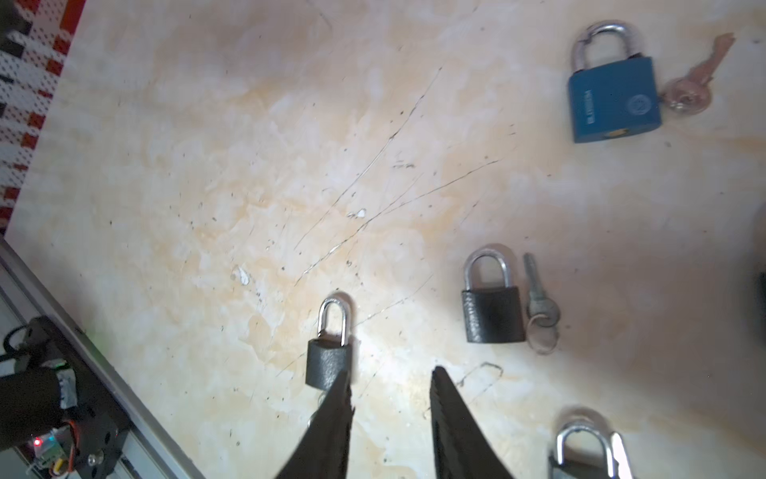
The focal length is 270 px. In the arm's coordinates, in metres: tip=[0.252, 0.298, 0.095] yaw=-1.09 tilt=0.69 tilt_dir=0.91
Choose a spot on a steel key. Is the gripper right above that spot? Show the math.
Steel key: at (539, 298)
Going straight down, the gripper lands at: (427, 336)
Error right in the image ≈ 0.066 m
Error up in the image ≈ 0.024 m
Image right, in the arm's axes = (cos(yaw), sin(yaw)) = (cos(-1.09), sin(-1.09)) = (0.462, -0.887)
Image up, in the arm's axes = (-sin(yaw), cos(yaw)) = (0.887, 0.462)
Move = error right × image right + error up × image up = 0.066 × (0.462, -0.887) + 0.024 × (0.887, 0.462) = (0.052, -0.047) m
Target = tip + move = (0.252, 0.298) + (0.052, -0.047) = (0.304, 0.251) m
Length of the move = √(0.052² + (-0.047)²) = 0.070 m
Lined up (within 0.02 m)? 0.070 ≥ 0.02, so no
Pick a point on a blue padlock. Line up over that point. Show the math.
Blue padlock: at (613, 99)
Going straight down, the gripper lands at: (427, 336)
Error right in the image ≈ 0.105 m
Error up in the image ≈ 0.122 m
Image right, in the arm's axes = (cos(yaw), sin(yaw)) = (cos(-1.09), sin(-1.09)) = (0.462, -0.887)
Image up, in the arm's axes = (-sin(yaw), cos(yaw)) = (0.887, 0.462)
Move = error right × image right + error up × image up = 0.105 × (0.462, -0.887) + 0.122 × (0.887, 0.462) = (0.157, -0.037) m
Target = tip + move = (0.252, 0.298) + (0.157, -0.037) = (0.409, 0.261) m
Length of the move = √(0.157² + (-0.037)²) = 0.161 m
Lined up before moving (within 0.02 m)? 0.161 ≥ 0.02, so no
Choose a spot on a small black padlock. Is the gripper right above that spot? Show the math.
Small black padlock: at (329, 360)
Going straight down, the gripper lands at: (427, 336)
Error right in the image ≈ -0.066 m
Error up in the image ≈ -0.016 m
Image right, in the arm's axes = (cos(yaw), sin(yaw)) = (cos(-1.09), sin(-1.09)) = (0.462, -0.887)
Image up, in the arm's axes = (-sin(yaw), cos(yaw)) = (0.887, 0.462)
Move = error right × image right + error up × image up = -0.066 × (0.462, -0.887) + (-0.016) × (0.887, 0.462) = (-0.045, 0.051) m
Target = tip + move = (0.252, 0.298) + (-0.045, 0.051) = (0.207, 0.349) m
Length of the move = √((-0.045)² + 0.051²) = 0.068 m
Lined up (within 0.02 m)? 0.068 ≥ 0.02, so no
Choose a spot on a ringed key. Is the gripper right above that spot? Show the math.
Ringed key: at (688, 97)
Going straight down, the gripper lands at: (427, 336)
Error right in the image ≈ 0.142 m
Error up in the image ≈ 0.123 m
Image right, in the arm's axes = (cos(yaw), sin(yaw)) = (cos(-1.09), sin(-1.09)) = (0.462, -0.887)
Image up, in the arm's axes = (-sin(yaw), cos(yaw)) = (0.887, 0.462)
Move = error right × image right + error up × image up = 0.142 × (0.462, -0.887) + 0.123 × (0.887, 0.462) = (0.175, -0.069) m
Target = tip + move = (0.252, 0.298) + (0.175, -0.069) = (0.427, 0.229) m
Length of the move = √(0.175² + (-0.069)²) = 0.188 m
Lined up (within 0.02 m)? 0.188 ≥ 0.02, so no
